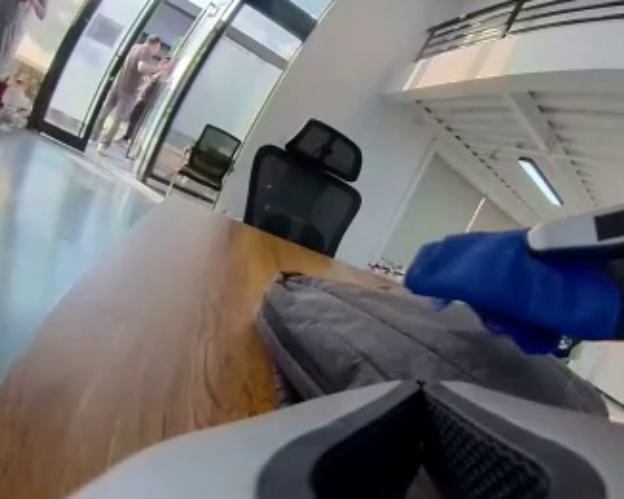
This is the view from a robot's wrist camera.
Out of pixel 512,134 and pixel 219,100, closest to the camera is pixel 512,134.
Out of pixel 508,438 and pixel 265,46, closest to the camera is pixel 508,438.
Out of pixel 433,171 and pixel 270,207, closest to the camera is pixel 270,207.
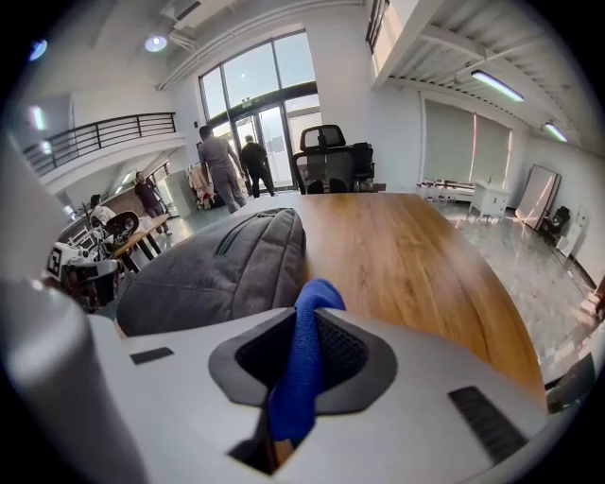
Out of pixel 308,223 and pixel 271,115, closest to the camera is pixel 308,223.
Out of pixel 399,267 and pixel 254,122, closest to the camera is pixel 399,267.
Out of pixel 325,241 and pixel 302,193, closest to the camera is pixel 325,241.
